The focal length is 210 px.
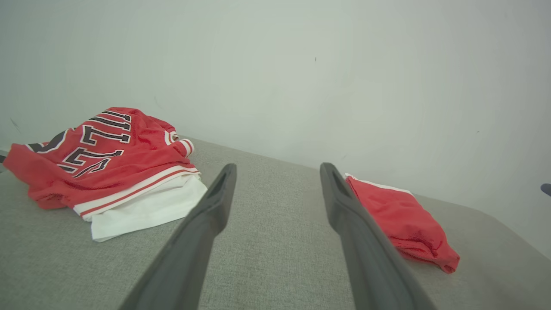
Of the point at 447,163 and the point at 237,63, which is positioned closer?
the point at 237,63

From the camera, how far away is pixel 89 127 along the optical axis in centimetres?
27.3

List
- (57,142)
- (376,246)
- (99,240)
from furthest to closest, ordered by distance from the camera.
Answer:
(57,142)
(99,240)
(376,246)

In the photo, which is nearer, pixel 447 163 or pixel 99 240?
pixel 99 240

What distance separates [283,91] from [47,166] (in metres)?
0.503

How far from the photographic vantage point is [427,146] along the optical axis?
645 millimetres

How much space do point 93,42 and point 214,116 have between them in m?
0.374

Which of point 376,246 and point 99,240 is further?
point 99,240

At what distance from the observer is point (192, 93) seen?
1.922 feet

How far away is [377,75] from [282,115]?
0.285 m

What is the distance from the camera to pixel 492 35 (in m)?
0.505

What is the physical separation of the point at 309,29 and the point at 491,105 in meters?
0.591

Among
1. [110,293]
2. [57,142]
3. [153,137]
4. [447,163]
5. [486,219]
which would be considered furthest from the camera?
[447,163]

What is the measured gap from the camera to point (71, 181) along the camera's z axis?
22.3 cm

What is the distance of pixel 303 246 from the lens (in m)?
0.263

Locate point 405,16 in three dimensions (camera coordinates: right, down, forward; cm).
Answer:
(32.8, -37.3, 49.9)

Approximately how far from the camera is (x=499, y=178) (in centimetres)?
68.7

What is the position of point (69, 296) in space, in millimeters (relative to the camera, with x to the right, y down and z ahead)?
(-172, 111, 160)

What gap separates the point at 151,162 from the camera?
275 millimetres

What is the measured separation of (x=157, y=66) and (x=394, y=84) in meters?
0.660

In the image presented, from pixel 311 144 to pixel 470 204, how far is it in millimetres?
649

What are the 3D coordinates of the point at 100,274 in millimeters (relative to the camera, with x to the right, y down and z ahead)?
(-160, 101, 179)

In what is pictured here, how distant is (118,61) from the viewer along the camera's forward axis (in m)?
0.551
